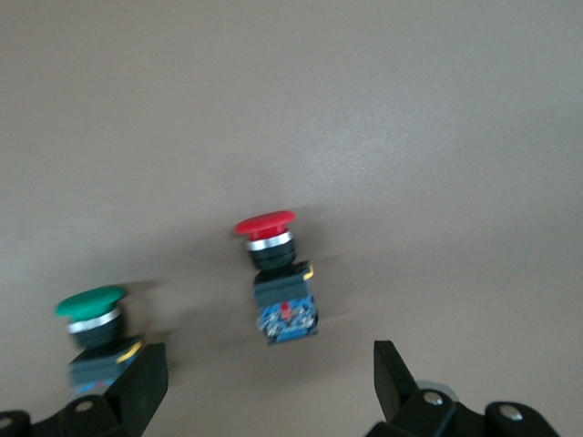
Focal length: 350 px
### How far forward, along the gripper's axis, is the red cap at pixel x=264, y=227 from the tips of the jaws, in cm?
about 6.2 cm

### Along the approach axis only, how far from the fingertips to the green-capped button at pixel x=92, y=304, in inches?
about 2.4 in

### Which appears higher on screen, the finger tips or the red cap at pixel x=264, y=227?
the red cap at pixel x=264, y=227

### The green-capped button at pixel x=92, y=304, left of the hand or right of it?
left

